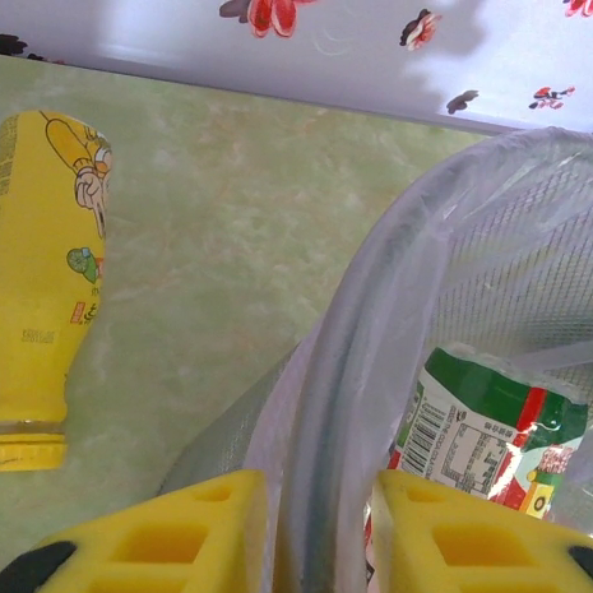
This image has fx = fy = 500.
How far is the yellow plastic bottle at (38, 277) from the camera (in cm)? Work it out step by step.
Actual size ≈ 20.6 cm
Endpoints: (21, 470), (54, 112)
Size in pixels = √((54 - 21)² + (470 - 112)²) = 360 px
Depth = focal length · actual size / size in pixels = 500 · 20.6 / 360 = 28.6 cm
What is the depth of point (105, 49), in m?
0.424
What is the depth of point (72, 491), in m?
0.297
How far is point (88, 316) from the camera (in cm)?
29.8
